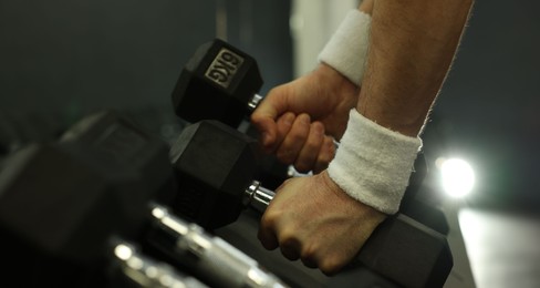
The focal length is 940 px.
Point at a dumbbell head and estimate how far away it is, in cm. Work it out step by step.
Location: (213, 173)
Opposite edges: (208, 228), (217, 122)
Span in the image = sqrt((217 - 208)^2 + (228 - 122)^2) = 106 px
Physical span: about 9.9 cm
Depth = focal length * physical span / span in the image = 940 * 9.9 / 106 = 87.8 cm
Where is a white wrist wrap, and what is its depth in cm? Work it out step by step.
Location: (374, 163)
Opposite edges: (353, 109), (394, 213)
Span in the image = sqrt((394 - 353)^2 + (213 - 109)^2) = 112 px
Physical span: about 10.1 cm
Depth = focal length * physical span / span in the image = 940 * 10.1 / 112 = 84.8 cm
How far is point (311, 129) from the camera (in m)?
1.05
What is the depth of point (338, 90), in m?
1.10
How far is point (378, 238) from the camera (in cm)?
84.7
